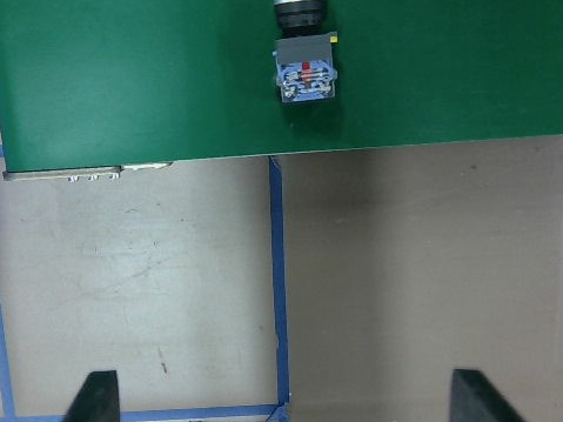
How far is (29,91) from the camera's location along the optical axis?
34.2cm

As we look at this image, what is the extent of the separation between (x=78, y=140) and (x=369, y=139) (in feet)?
0.635

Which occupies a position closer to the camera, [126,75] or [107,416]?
[107,416]

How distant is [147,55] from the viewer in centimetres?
34.3

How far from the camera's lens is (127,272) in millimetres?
446

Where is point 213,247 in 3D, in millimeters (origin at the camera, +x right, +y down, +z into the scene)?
(-56, 30, 447)

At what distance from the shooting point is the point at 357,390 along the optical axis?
19.13 inches

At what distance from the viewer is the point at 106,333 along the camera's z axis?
1.500 ft

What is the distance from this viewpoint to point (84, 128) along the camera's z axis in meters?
0.350

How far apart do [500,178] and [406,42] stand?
15.9 centimetres

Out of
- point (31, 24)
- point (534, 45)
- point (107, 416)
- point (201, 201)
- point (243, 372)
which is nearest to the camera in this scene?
point (107, 416)

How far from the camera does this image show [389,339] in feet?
1.564

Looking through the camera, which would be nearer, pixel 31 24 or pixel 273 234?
pixel 31 24

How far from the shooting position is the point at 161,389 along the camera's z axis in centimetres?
47.2

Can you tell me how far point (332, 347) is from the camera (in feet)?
1.557

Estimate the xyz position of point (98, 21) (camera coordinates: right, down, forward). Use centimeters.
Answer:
(-11.7, -12.1, 33.5)

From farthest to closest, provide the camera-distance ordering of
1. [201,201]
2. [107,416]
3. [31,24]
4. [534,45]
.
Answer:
[201,201] → [534,45] → [31,24] → [107,416]

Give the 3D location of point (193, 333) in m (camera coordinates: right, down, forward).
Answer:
(-0.075, 0.103, 0.463)

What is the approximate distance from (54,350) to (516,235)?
1.308 ft

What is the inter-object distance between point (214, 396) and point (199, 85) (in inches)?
10.82

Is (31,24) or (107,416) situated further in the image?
(31,24)

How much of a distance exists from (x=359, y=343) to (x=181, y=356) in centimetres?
15.2

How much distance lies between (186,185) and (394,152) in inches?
6.64
